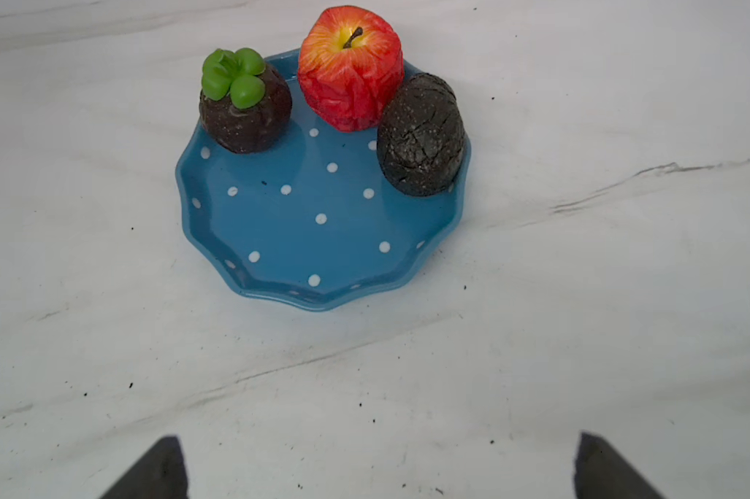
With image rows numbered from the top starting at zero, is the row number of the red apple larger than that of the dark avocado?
no
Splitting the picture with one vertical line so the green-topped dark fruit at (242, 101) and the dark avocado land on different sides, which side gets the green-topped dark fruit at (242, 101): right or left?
left
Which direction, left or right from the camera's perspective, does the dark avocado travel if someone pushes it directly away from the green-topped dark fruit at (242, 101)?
right
